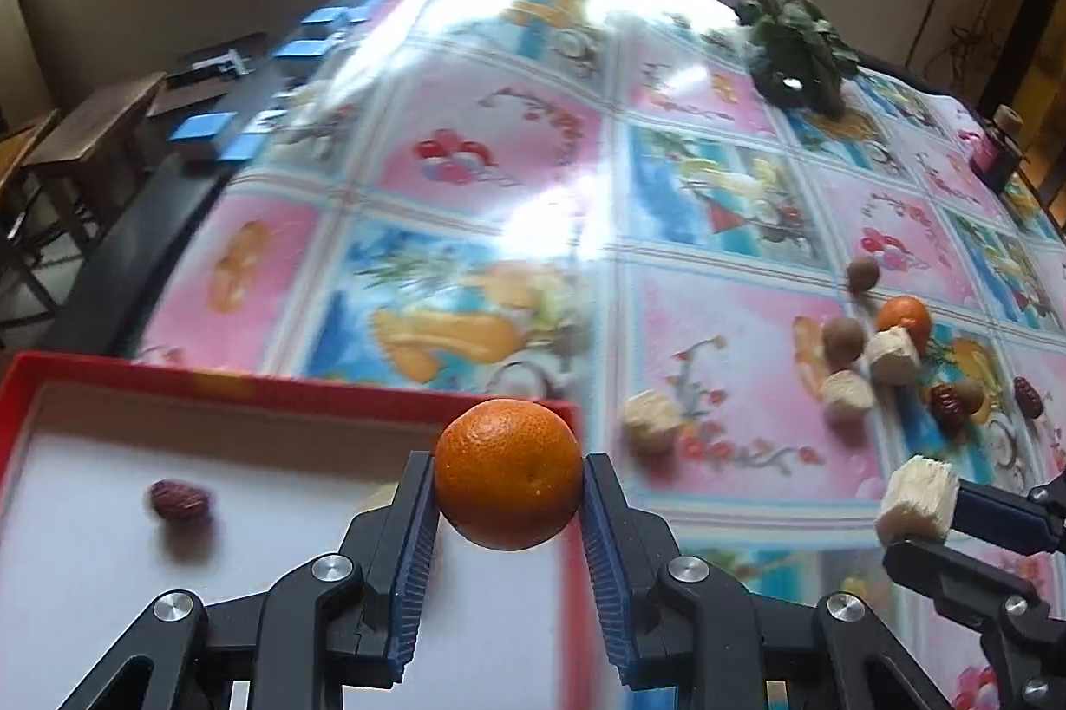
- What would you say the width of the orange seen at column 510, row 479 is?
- 31mm
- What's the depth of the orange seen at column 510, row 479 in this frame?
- 106mm
